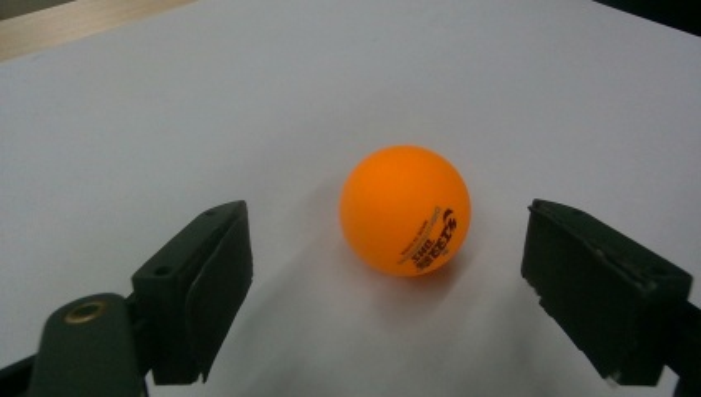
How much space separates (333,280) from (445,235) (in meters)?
0.043

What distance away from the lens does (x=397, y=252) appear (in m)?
0.097

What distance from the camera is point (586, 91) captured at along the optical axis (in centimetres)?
18.7

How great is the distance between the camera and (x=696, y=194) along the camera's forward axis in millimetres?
147

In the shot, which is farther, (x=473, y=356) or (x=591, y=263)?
(x=473, y=356)

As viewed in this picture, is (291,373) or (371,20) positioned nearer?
(291,373)

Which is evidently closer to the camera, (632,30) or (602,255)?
(602,255)

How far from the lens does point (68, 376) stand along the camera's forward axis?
47mm

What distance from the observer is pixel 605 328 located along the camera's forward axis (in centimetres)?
6.6

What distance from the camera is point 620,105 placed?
18.2 cm

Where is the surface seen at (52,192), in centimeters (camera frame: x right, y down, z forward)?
(-11.4, -0.2, 13.6)

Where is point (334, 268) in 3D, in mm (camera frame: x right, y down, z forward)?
(-5, 24, 122)

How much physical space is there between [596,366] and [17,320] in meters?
0.153

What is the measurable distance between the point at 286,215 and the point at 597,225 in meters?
0.096

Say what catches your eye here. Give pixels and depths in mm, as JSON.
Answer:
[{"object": "orange ping-pong ball", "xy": [405, 209], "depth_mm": 94}]

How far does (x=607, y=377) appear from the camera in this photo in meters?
0.067

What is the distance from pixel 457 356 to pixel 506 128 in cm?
11.0

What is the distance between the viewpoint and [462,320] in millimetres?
113
